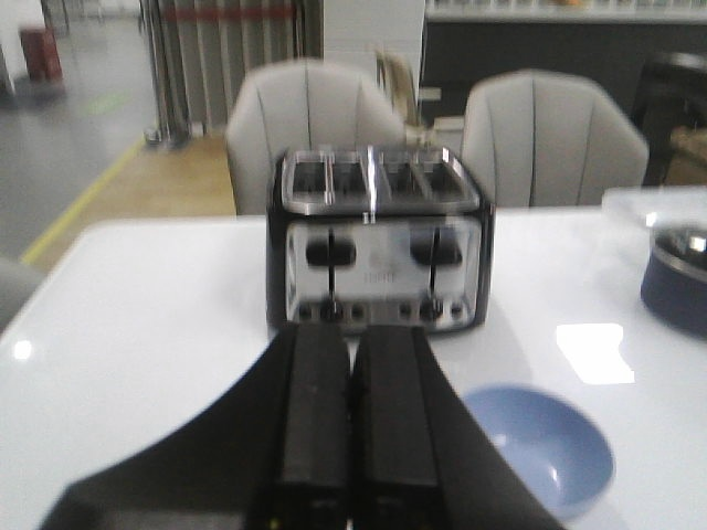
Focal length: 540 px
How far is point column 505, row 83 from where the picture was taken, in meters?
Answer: 1.45 m
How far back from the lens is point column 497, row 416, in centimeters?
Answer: 51 cm
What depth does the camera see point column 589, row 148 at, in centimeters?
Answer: 146 cm
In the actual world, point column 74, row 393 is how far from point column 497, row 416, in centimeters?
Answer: 43 cm
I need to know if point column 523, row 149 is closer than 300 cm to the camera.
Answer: Yes
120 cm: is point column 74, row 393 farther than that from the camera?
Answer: No
